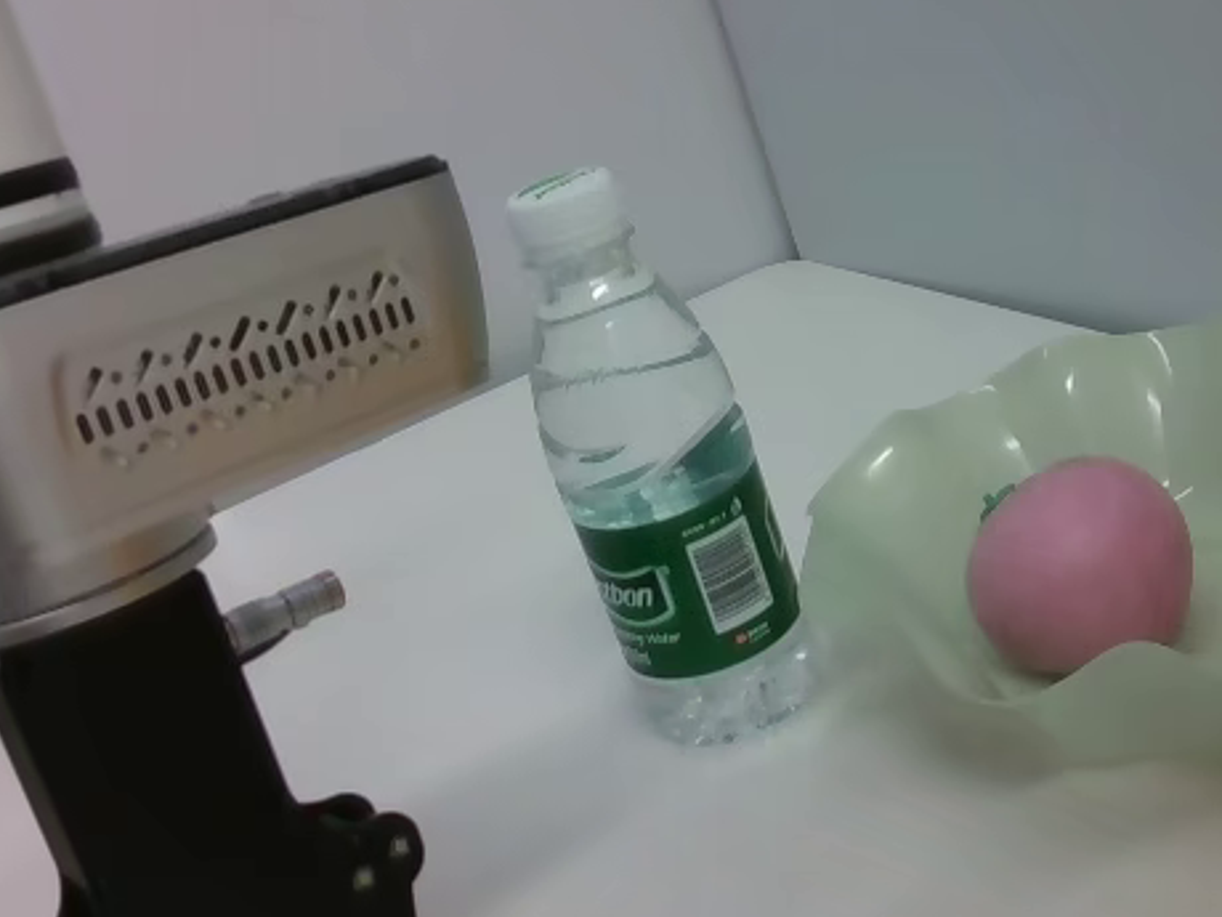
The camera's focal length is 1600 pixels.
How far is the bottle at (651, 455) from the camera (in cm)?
48.9
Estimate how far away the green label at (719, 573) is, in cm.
48.2
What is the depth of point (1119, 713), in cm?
40.4
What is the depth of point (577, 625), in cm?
59.6
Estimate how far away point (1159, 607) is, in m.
0.455
